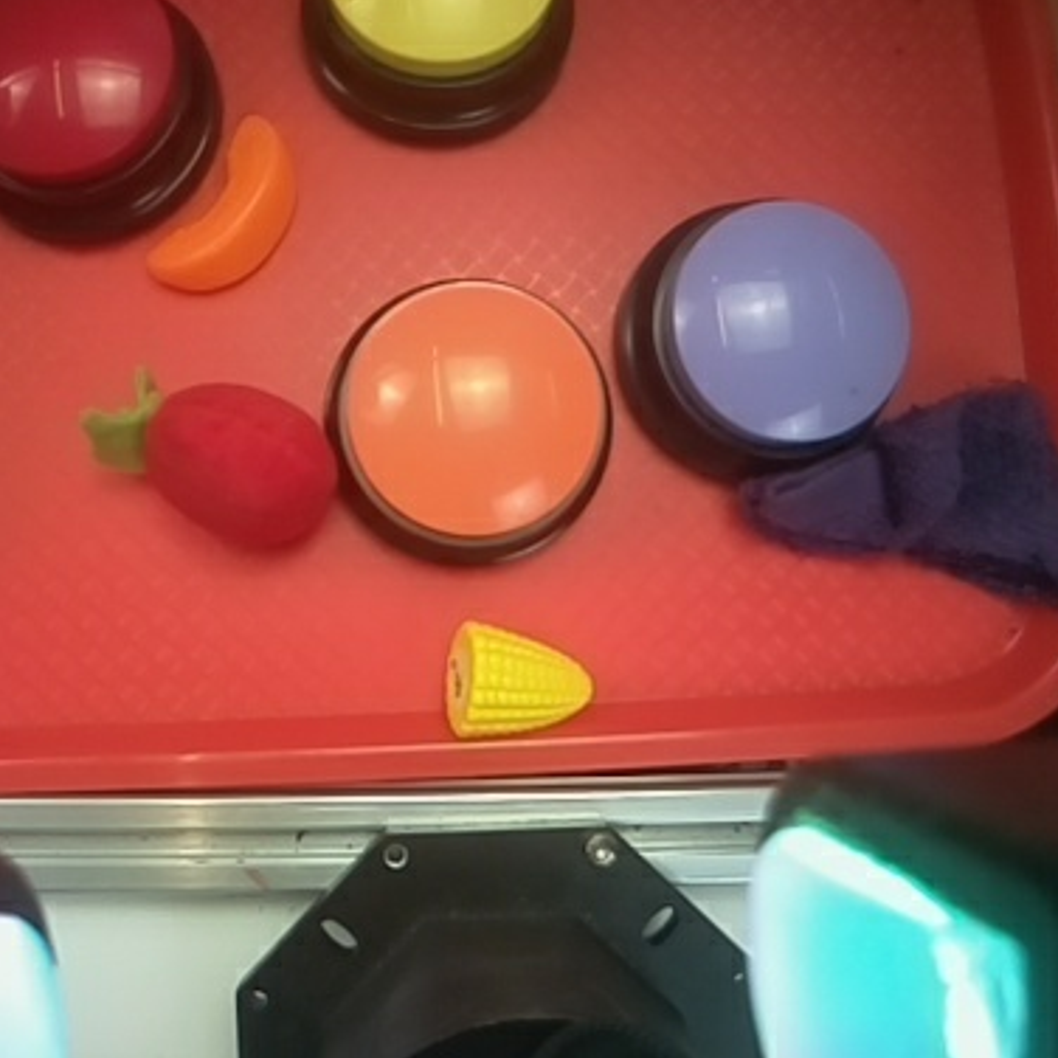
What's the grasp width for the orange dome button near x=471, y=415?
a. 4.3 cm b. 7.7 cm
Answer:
b. 7.7 cm
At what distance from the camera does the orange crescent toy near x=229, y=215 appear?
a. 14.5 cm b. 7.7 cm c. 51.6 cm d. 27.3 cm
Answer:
d. 27.3 cm
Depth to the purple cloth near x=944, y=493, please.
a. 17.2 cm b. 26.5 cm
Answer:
b. 26.5 cm
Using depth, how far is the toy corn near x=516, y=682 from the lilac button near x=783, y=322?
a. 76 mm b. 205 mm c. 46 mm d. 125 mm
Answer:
d. 125 mm
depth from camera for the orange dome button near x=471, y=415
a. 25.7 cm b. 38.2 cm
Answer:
a. 25.7 cm
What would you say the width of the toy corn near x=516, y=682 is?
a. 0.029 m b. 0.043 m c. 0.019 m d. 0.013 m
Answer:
a. 0.029 m
